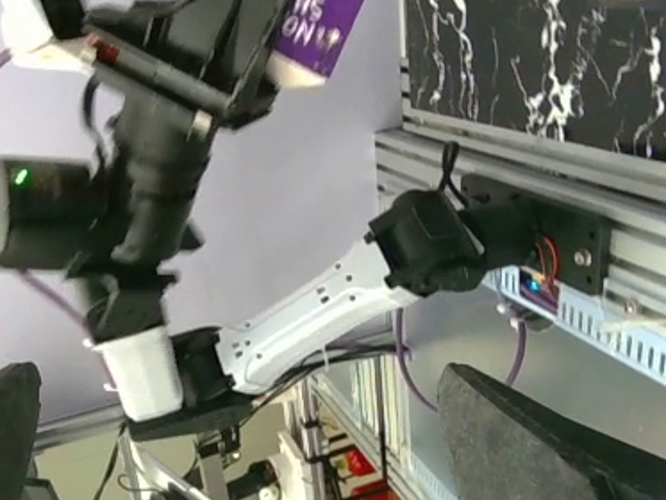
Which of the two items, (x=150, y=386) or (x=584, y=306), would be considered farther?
(x=584, y=306)

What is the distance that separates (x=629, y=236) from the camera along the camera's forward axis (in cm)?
57.5

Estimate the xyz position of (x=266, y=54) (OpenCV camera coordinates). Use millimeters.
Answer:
(-34, -98, 354)

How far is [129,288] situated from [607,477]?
1.257ft

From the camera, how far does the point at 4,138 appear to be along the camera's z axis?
29.64 inches

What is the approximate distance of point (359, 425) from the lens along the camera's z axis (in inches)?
49.01

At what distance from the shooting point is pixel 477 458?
0.127m

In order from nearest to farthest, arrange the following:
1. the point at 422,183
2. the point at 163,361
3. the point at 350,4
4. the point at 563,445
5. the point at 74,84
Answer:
the point at 563,445 < the point at 350,4 < the point at 163,361 < the point at 74,84 < the point at 422,183

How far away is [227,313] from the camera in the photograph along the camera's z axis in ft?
3.039

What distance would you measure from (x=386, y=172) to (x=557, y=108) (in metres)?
0.339

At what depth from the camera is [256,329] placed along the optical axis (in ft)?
2.104

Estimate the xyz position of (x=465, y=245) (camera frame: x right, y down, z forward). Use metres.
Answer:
(0.109, -0.003, 0.604)

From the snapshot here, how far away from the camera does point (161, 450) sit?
937mm

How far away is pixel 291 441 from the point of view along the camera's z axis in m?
1.599

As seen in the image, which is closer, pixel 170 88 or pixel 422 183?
pixel 170 88

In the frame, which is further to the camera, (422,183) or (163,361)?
(422,183)

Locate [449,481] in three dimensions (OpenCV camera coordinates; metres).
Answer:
(0.155, 0.313, 0.956)

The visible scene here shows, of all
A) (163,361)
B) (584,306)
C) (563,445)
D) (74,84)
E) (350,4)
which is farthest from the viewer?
(74,84)

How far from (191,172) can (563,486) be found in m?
0.336

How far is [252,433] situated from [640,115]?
1270 millimetres

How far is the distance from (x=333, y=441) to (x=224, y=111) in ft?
4.199

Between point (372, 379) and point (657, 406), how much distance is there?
0.600m

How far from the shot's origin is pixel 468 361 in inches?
33.03
